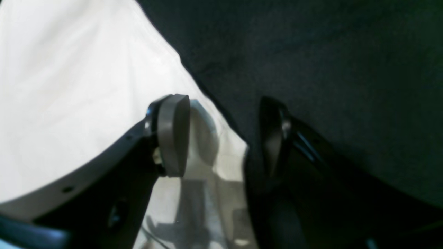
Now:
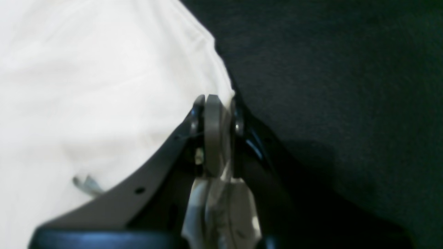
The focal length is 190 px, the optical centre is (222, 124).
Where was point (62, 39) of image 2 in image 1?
[86, 68]
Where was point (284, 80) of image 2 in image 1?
[265, 94]
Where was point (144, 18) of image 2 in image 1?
[148, 47]
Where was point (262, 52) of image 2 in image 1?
[246, 70]
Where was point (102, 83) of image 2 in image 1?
[117, 102]
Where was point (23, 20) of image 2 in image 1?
[56, 53]
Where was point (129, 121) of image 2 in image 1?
hidden
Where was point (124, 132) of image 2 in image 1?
hidden
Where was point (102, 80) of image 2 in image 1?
[117, 100]
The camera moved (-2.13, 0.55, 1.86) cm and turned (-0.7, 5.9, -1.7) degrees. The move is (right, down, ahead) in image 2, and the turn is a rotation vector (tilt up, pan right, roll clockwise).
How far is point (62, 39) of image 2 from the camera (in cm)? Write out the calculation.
In image 1: (86, 68)
Lens distortion: small
With the camera's turn undone = (86, 68) rotated by (0.7, -5.9, 1.7) degrees = (55, 56)
Shift in y = 56 - 39 = 17 px
Pixels from centre = 56 - 124 = -68 px
Depth = (focal length * move down - pixels from centre * move ahead) / shift = (190 * 0.55 - (-68) * 1.86) / 17 = (104.5 - (-126.48)) / 17 = 230.98 / 17 = 13.6 cm
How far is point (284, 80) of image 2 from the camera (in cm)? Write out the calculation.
In image 1: (265, 94)
Lens distortion: small
With the camera's turn undone = (265, 94) rotated by (0.7, -5.9, 1.7) degrees = (246, 93)
Shift in x = 246 - 284 = -38 px
Pixels from centre = 246 - 222 = 24 px
Depth = (focal length * move right - pixels from centre * move ahead) / shift = (190 * (-2.13) - 24 * 1.86) / (-38) = (-404.7 - 44.64) / (-38) = -449.34 / (-38) = 11.8 cm
